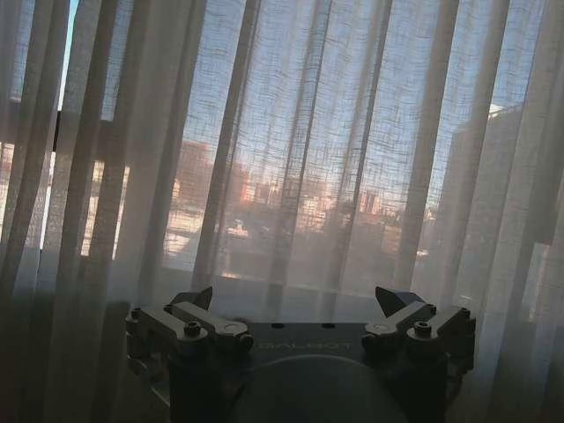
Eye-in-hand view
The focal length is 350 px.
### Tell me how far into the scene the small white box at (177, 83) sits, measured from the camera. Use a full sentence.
The camera can't see the small white box from here.

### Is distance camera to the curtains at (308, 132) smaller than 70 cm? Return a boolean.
False

